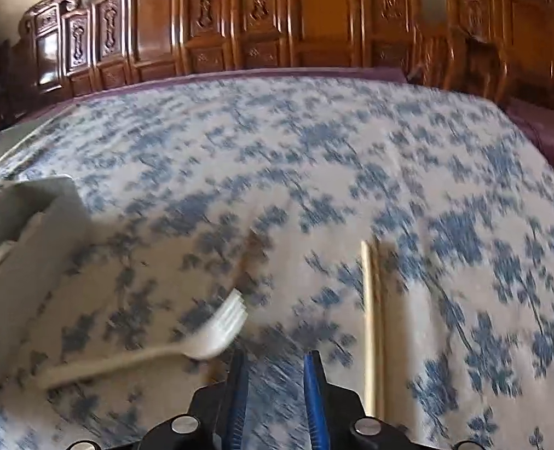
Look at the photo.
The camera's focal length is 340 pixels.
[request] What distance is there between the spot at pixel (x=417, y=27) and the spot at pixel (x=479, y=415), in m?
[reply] 1.241m.
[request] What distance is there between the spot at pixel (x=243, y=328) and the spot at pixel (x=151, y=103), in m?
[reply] 0.547m.
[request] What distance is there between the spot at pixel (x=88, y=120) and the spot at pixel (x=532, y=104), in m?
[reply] 1.367m.
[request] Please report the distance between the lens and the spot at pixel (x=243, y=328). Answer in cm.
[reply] 19.4cm.
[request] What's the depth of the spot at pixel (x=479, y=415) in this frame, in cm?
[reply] 13.5cm.
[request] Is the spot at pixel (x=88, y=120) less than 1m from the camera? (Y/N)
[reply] Y.
